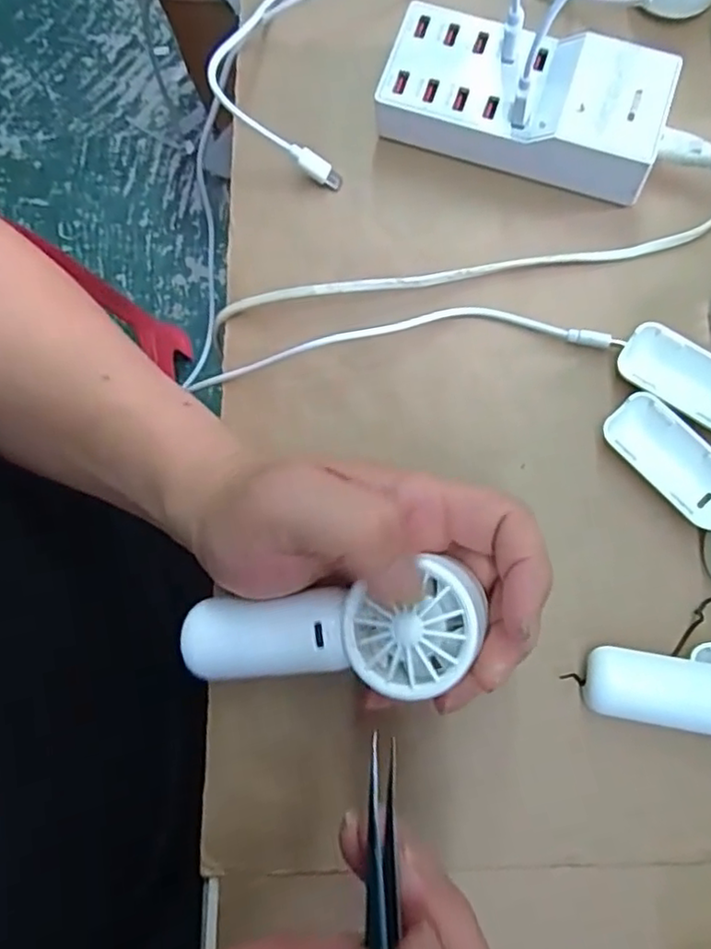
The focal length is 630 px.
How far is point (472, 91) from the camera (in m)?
0.291
